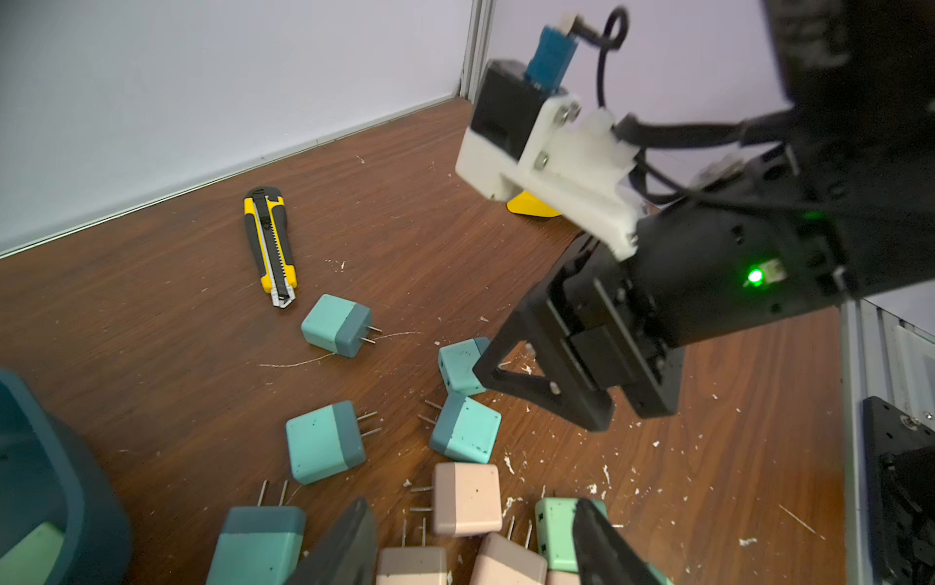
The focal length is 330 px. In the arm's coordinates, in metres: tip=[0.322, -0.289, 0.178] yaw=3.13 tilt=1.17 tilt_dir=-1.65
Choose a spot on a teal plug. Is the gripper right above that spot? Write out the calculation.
Teal plug: at (258, 547)
Spot straight below the gripper: (432, 559)
Gap right in the picture ≈ -0.099 m
Gap up in the picture ≈ 0.004 m
Picture right, in the arm's axes = (cos(yaw), sin(yaw)) = (cos(3.13), sin(3.13)) = (-1.000, 0.012)
Picture up, in the arm's axes = (-sin(yaw), cos(yaw)) = (-0.012, -1.000)
Move = gap right · picture right + gap up · picture up = -0.099 · (-1.000, 0.012) + 0.004 · (-0.012, -1.000) = (0.099, -0.005) m
Target = tip + move = (0.322, -0.289) + (0.099, -0.005) = (0.421, -0.294) m
Length of the move = √(0.099² + (-0.005)²) = 0.099 m
Lined up (within 0.02 m)? 0.099 ≥ 0.02, so no
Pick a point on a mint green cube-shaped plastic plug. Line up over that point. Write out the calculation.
Mint green cube-shaped plastic plug: at (469, 423)
Spot straight below the gripper: (432, 559)
Gap right in the picture ≈ 0.022 m
Gap up in the picture ≈ 0.079 m
Picture right, in the arm's axes = (cos(yaw), sin(yaw)) = (cos(3.13), sin(3.13)) = (-1.000, 0.012)
Picture up, in the arm's axes = (-sin(yaw), cos(yaw)) = (-0.012, -1.000)
Move = gap right · picture right + gap up · picture up = 0.022 · (-1.000, 0.012) + 0.079 · (-0.012, -1.000) = (-0.023, -0.079) m
Target = tip + move = (0.322, -0.289) + (-0.023, -0.079) = (0.299, -0.368) m
Length of the move = √((-0.023)² + (-0.079)²) = 0.082 m
Lined up already (within 0.02 m)? 0.082 ≥ 0.02, so no
